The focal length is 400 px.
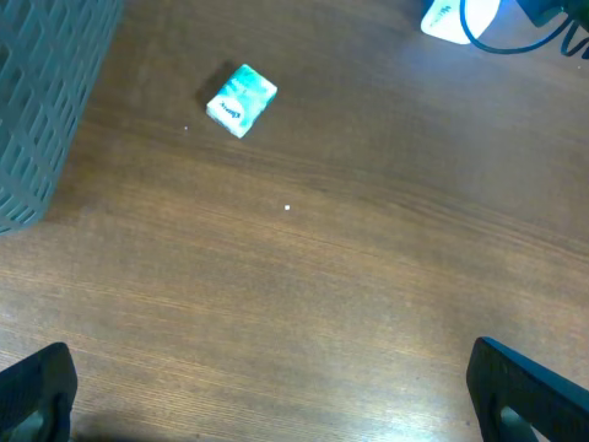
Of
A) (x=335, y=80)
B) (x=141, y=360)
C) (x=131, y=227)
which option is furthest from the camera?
(x=335, y=80)

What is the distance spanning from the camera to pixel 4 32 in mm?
235

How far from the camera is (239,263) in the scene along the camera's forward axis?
1.460 ft

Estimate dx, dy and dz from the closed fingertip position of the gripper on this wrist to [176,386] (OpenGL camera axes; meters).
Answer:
(-0.116, -0.135, -0.305)

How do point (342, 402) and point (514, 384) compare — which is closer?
point (514, 384)

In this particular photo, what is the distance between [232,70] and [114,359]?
36.1 centimetres

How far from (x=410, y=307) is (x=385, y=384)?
0.308 ft

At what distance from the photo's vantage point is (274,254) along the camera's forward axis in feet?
1.499

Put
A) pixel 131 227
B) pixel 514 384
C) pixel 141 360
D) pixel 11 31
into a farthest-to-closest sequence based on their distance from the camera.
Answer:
pixel 131 227 > pixel 141 360 > pixel 11 31 > pixel 514 384

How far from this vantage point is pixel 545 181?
1.906 ft

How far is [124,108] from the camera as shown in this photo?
452mm

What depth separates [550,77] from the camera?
2.069ft

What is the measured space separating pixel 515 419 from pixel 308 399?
1.242ft

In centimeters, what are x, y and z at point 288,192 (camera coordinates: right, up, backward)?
(-0.7, 3.5, -47.9)

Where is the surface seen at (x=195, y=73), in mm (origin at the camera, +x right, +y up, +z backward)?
(-122, 182, -485)

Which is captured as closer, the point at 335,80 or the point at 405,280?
the point at 405,280

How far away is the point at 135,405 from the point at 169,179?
0.239 metres

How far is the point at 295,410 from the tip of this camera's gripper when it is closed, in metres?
0.369

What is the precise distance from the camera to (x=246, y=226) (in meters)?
0.456

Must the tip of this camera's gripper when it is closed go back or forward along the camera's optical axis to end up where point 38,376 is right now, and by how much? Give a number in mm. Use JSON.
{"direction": "back", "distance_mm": 17}

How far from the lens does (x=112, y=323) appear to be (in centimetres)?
39.8

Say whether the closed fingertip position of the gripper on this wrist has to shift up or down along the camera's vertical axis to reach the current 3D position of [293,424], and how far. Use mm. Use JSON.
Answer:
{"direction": "down", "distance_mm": 181}

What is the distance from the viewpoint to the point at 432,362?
475mm

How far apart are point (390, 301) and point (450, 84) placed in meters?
0.327

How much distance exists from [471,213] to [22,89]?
510 millimetres

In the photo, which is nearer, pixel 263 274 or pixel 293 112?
pixel 263 274

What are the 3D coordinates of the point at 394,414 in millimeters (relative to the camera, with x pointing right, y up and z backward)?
(112, -216, -449)
